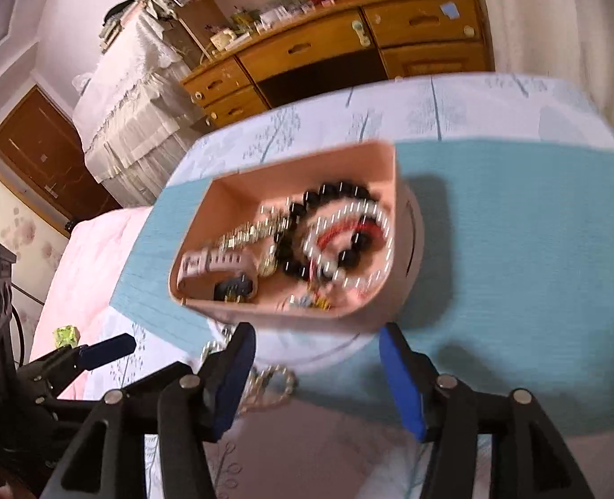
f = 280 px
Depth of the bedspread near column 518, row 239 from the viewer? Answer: I'd say 14.1 centimeters.
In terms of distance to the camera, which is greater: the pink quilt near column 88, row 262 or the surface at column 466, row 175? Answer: The pink quilt near column 88, row 262.
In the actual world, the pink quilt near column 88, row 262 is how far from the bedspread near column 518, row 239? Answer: approx 131.2 centimeters
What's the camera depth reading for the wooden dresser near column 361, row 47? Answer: Close to 67.4 centimeters.
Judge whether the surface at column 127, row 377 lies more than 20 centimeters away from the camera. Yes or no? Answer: yes
